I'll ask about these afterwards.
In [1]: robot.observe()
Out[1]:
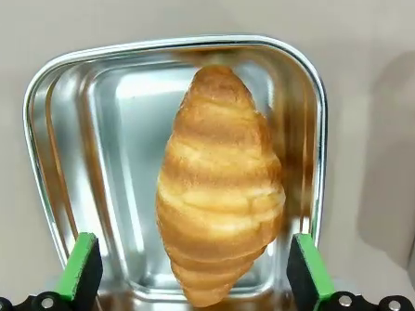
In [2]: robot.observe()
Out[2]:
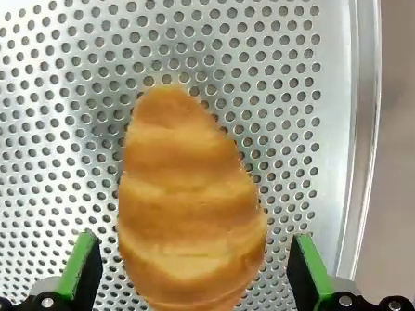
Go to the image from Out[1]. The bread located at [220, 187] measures 2.5 inches across.
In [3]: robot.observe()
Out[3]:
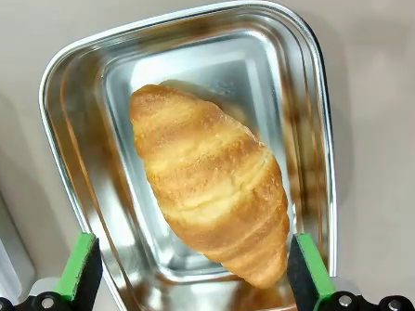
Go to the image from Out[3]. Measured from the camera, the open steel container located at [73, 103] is 6.4 inches away.
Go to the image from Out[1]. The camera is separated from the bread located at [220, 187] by 5.9 inches.
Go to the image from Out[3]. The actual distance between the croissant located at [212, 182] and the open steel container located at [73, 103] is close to 3.2 inches.
